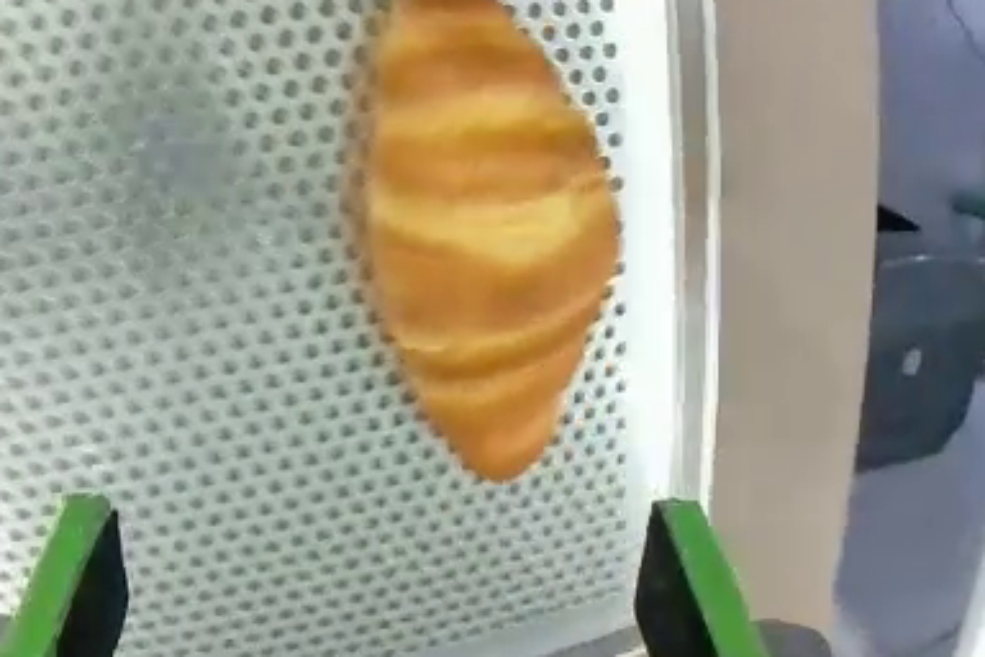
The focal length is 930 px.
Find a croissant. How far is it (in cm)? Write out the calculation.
Pixel: (491, 224)
Endpoints: (362, 225), (616, 225)
Apparent size = 616 − 362 = 254 px
True size ≈ 6.6 cm
Distance from the camera = focal length × true size / apparent size = 930 × 6.6 / 254 = 24.2 cm
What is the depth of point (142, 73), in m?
0.239
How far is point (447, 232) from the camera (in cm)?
22.5
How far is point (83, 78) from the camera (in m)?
0.236
